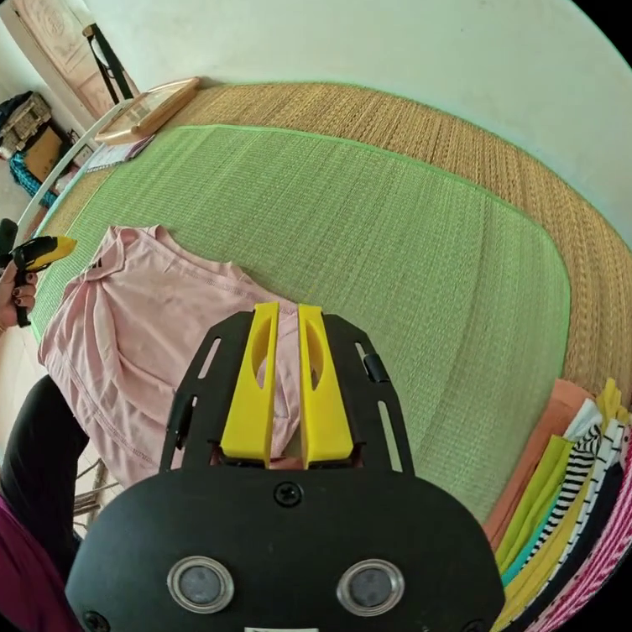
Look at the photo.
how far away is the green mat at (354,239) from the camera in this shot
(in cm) ~43.3 centimeters
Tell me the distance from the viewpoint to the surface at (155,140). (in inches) ~24.3 inches
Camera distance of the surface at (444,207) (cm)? ~43.9 centimeters
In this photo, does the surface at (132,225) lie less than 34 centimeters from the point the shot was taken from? no
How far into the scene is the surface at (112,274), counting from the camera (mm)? ~445 millimeters
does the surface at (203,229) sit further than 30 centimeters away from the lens yes
